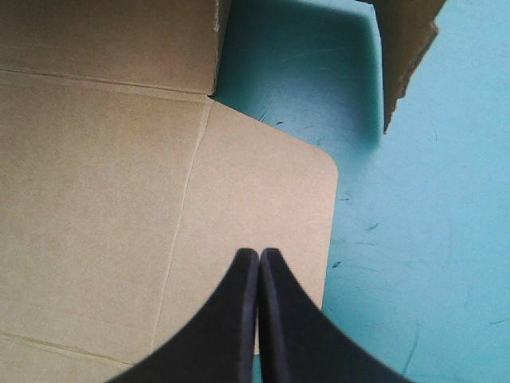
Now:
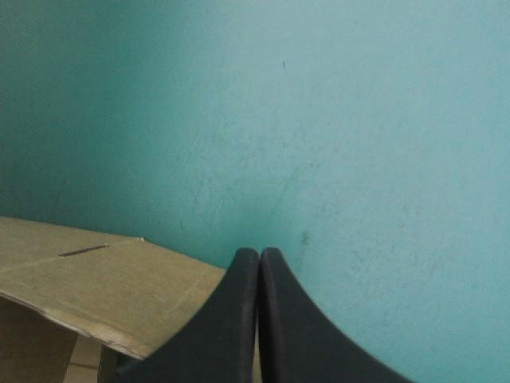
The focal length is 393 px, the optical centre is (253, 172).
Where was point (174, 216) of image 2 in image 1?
out of view
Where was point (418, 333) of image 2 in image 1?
out of view
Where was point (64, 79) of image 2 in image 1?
out of view
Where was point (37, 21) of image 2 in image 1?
out of view
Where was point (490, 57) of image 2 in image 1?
out of view
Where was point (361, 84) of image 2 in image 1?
out of view
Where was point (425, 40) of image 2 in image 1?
out of view
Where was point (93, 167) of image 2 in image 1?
out of view
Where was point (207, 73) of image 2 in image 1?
out of view
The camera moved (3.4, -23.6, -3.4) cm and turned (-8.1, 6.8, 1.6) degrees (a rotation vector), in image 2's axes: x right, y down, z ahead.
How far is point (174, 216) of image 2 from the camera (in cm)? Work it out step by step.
Match in image 1: out of view, so can't triangulate
Depth by eye ≈ 30.6 cm
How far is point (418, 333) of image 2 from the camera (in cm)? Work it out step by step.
Match in image 1: out of view, so can't triangulate
Depth by eye ≈ 29.9 cm
